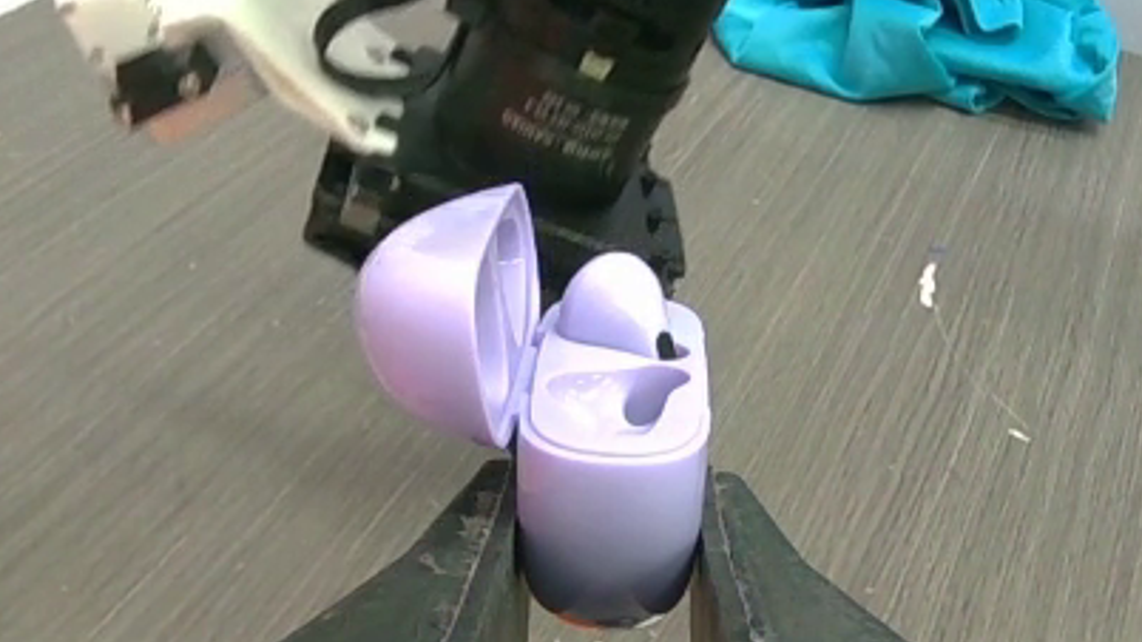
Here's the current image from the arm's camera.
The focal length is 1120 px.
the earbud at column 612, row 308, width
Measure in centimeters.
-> 1.2 cm.
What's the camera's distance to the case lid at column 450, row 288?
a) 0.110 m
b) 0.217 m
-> a
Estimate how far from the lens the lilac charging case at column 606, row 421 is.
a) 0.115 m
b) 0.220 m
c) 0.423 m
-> a
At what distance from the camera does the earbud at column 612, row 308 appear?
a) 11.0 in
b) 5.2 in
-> b
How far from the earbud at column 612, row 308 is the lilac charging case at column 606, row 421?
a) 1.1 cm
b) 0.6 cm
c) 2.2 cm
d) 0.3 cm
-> c
